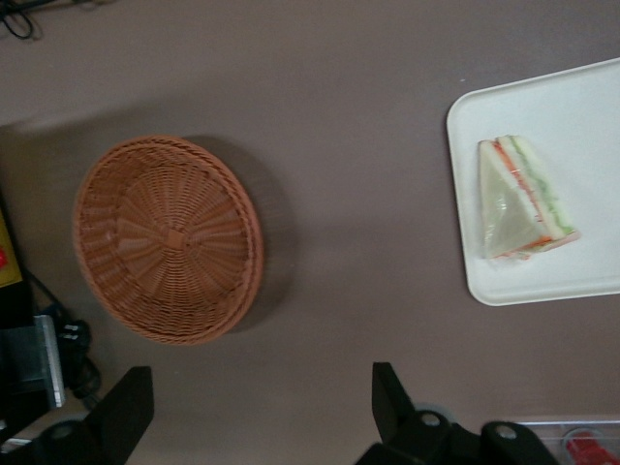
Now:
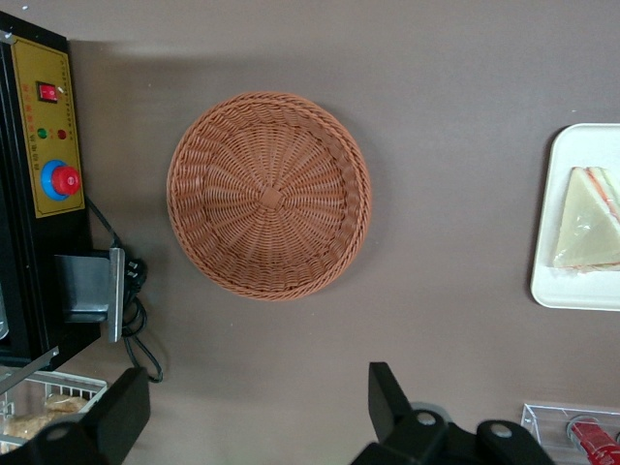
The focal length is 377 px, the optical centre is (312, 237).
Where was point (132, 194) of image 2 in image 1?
[62, 259]
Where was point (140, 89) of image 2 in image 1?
[47, 160]
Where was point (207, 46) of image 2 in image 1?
[92, 107]
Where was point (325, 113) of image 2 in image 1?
[193, 146]
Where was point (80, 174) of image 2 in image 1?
[12, 249]
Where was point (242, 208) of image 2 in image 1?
[154, 255]
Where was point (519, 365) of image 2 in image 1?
[484, 377]
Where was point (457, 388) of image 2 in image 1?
hidden
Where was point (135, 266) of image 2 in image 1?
[74, 329]
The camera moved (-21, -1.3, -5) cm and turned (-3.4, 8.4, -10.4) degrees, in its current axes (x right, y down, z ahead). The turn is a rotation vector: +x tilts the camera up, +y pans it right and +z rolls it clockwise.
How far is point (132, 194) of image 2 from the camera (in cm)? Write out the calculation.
In image 1: (62, 259)
Lens distortion: small
Without the rotation = (62, 259) rotated by (3.4, -8.4, 10.4) degrees = (-25, 182)
Parallax in x = -25 - 132 = -157 px
Pixels from centre = -25 - 312 = -337 px
Depth = (focal length · move right - pixels from centre · move ahead) / parallax = (377 · (-21) - (-337) · (-5)) / (-157) = (-7917 - 1685) / (-157) = -9602 / (-157) = 61.2 cm
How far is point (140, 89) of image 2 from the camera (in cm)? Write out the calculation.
In image 1: (47, 160)
Lens distortion: small
Without the rotation = (47, 160) rotated by (3.4, -8.4, 10.4) degrees = (-28, 66)
Parallax in x = -28 - 140 = -168 px
Pixels from centre = -28 - 312 = -340 px
Depth = (focal length · move right - pixels from centre · move ahead) / parallax = (377 · (-21) - (-340) · (-5)) / (-168) = (-7917 - 1700) / (-168) = -9617 / (-168) = 57.2 cm
